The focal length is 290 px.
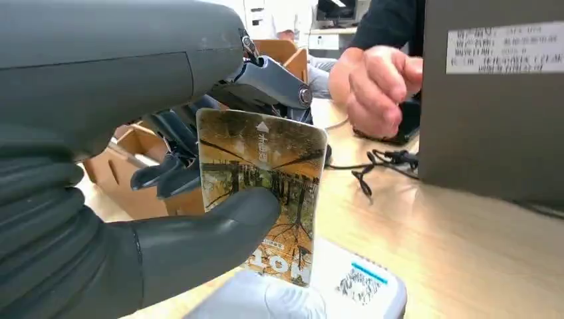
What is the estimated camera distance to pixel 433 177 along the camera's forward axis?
0.280 metres

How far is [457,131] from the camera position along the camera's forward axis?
24.0 centimetres

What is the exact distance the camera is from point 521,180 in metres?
0.238

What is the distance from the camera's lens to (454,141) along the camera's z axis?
0.245 metres

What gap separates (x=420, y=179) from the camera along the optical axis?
29.1 cm

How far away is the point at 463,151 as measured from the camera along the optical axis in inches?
9.74

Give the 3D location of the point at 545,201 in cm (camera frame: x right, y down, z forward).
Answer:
(22.0, 3.5, 24.0)

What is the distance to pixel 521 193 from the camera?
0.805ft

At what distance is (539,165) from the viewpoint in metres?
0.224

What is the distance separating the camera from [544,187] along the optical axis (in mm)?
233

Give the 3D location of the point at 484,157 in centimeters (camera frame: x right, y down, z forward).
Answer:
(16.9, -0.3, 24.1)
